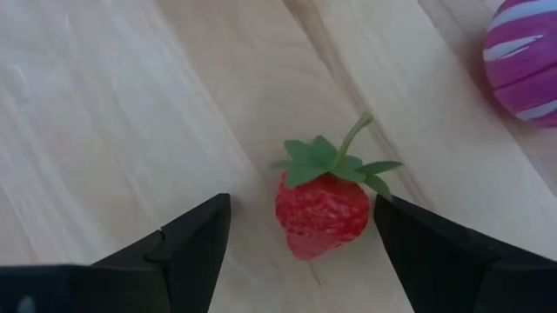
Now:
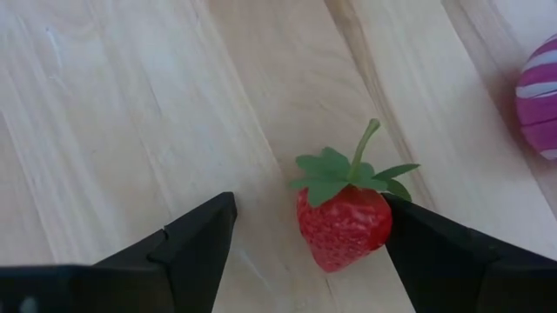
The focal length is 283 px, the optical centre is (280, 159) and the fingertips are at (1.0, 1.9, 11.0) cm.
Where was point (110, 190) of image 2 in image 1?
[92, 208]
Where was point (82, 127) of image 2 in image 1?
[57, 151]
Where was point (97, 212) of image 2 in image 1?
[83, 229]
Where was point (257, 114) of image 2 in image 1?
[225, 118]
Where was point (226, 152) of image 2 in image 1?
[200, 159]
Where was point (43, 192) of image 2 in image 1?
[30, 217]
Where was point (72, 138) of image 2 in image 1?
[49, 163]
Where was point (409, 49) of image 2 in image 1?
[370, 27]
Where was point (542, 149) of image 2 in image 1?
[517, 111]
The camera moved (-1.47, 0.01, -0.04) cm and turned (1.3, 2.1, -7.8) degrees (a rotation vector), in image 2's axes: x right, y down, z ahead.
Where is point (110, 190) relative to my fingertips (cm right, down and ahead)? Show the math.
Match in image 1: (92, 208)
Lens distortion: small
With the camera's turn undone = (92, 208) rotated by (-1.3, -2.1, 7.8) degrees = (70, 188)
Disparity in x = 70 − 110 = -40 px
Pixels from centre = 70 − 280 = -210 px
Depth = (focal length × move right − pixels from centre × move ahead) / disparity = (283 × (-1.47) − (-210) × (-0.04)) / (-40) = (-416.01 − 8.4) / (-40) = -424.41 / (-40) = 10.6 cm
Right of the camera = (x − centre x) × depth / focal length = (110 − 280) × 10.6 / 283 = -6.4 cm
Down from the camera = (y − centre y) × depth / focal length = (190 − 159) × 10.6 / 283 = 1.2 cm
Offset = (right, down, depth) − fingertips = (-6.4, 1.2, 10.6) − (1.0, 1.9, 11.0) = (-7.4, -0.7, -0.4) cm
If I closed now, would that point be between the fingertips? no
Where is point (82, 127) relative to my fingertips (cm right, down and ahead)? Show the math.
Match in image 1: (57, 151)
Lens distortion: small
With the camera's turn undone = (57, 151) rotated by (-1.3, -2.1, 7.8) degrees = (43, 125)
Disparity in x = 43 − 82 = -39 px
Pixels from centre = 43 − 280 = -237 px
Depth = (focal length × move right − pixels from centre × move ahead) / disparity = (283 × (-1.47) − (-237) × (-0.04)) / (-39) = (-416.01 − 9.48) / (-39) = -425.49 / (-39) = 10.9 cm
Right of the camera ≈ -7.8 cm
Down from the camera ≈ -1.2 cm
Offset = (right, down, depth) − fingertips = (-7.8, -1.2, 10.9) − (1.0, 1.9, 11.0) = (-8.8, -3.1, -0.1) cm
If I closed now, would that point be between the fingertips? no
